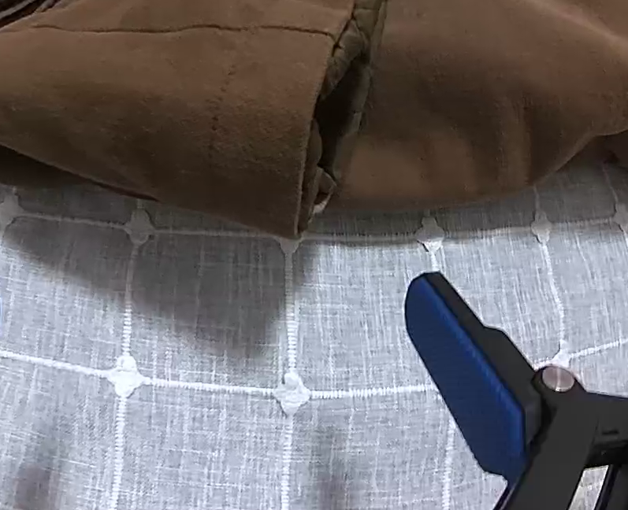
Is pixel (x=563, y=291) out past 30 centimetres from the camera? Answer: No.
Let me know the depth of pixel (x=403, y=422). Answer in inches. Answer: Roughly 7.5 inches.
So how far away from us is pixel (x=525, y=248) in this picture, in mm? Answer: Roughly 225 millimetres.
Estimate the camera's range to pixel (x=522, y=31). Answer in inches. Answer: Roughly 7.2 inches.
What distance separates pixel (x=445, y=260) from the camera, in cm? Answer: Roughly 21.7 centimetres.
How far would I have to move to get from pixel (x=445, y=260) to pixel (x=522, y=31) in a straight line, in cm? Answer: Roughly 10.6 centimetres.
